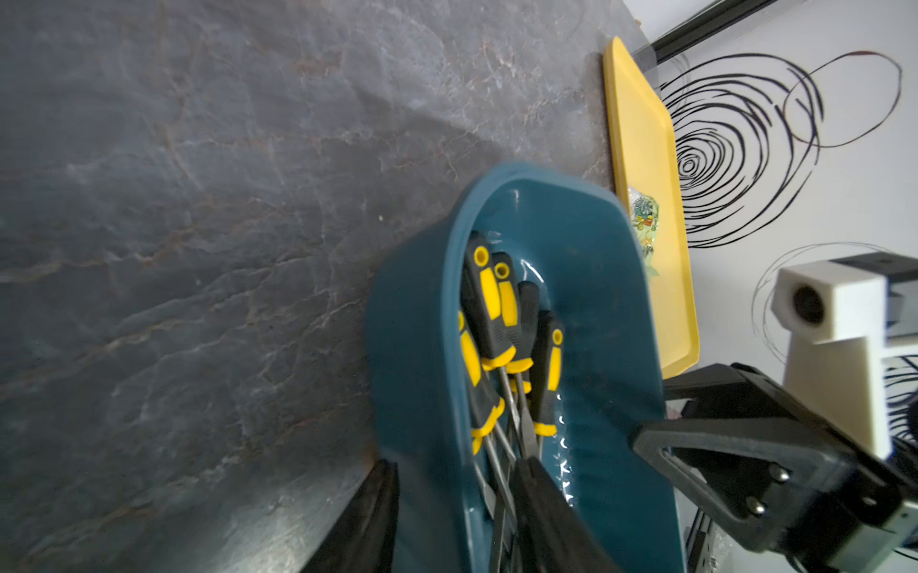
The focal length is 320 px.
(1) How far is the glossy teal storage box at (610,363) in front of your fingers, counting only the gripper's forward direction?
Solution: 9.6 cm
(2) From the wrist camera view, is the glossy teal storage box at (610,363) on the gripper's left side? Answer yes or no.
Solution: no
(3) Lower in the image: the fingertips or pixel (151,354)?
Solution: the fingertips
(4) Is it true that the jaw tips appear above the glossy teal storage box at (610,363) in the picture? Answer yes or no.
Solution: no
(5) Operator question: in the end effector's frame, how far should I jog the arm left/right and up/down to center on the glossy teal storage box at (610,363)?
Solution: right by 9.6 cm and down by 4.0 cm
